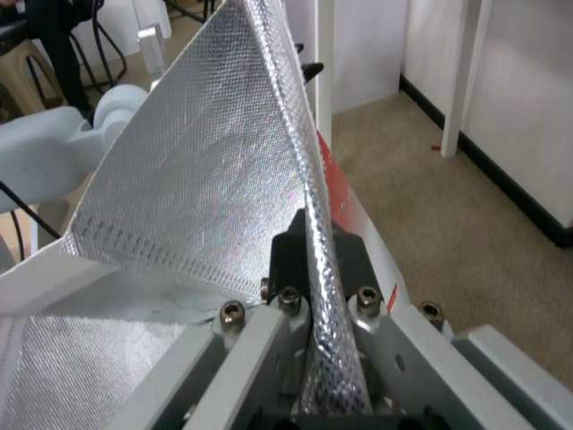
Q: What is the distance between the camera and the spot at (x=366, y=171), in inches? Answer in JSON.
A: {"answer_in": 46.8}
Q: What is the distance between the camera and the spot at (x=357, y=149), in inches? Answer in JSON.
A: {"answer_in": 50.6}
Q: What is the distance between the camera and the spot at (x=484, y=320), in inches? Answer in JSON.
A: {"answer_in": 30.6}
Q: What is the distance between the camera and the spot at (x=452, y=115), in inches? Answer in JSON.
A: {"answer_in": 42.1}
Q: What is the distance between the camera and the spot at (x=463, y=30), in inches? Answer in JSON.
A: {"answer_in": 36.9}
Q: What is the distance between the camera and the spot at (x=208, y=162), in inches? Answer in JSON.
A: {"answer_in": 6.8}
